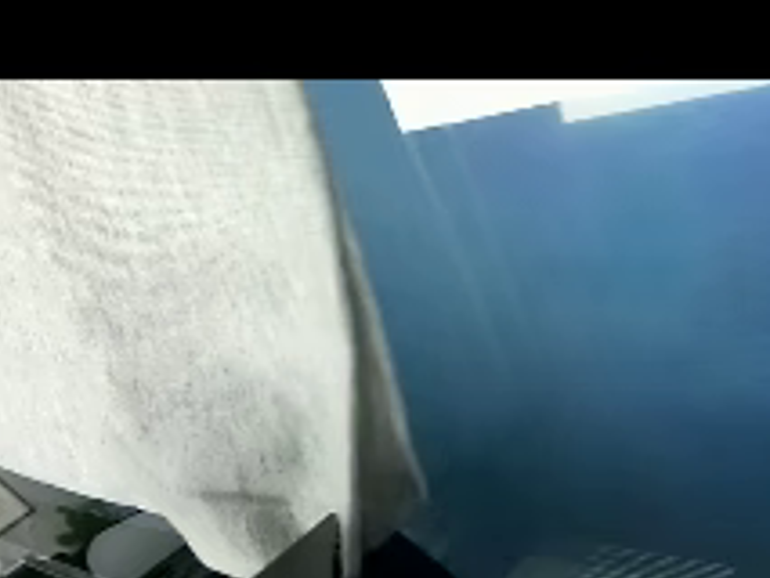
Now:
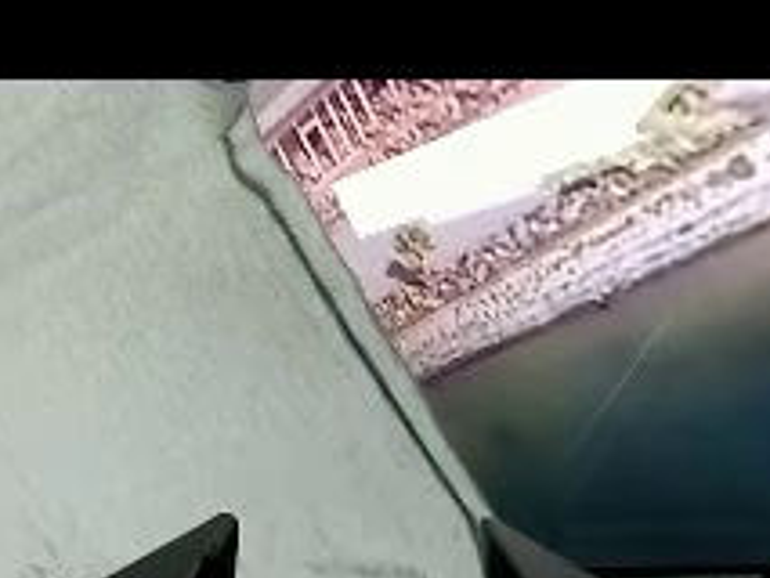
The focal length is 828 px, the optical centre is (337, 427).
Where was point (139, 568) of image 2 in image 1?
on the gripper
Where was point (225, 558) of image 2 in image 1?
on the gripper
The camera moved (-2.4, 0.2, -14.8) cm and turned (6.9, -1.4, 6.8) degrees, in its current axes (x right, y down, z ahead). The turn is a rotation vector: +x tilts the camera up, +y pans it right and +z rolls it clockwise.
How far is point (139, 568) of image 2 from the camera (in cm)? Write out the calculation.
Same point in image 1: it moves with the camera, so can't triangulate
Estimated depth ≈ 13.4 cm
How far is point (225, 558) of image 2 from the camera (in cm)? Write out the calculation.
Same point in image 1: it moves with the camera, so can't triangulate
Estimated depth ≈ 15.6 cm
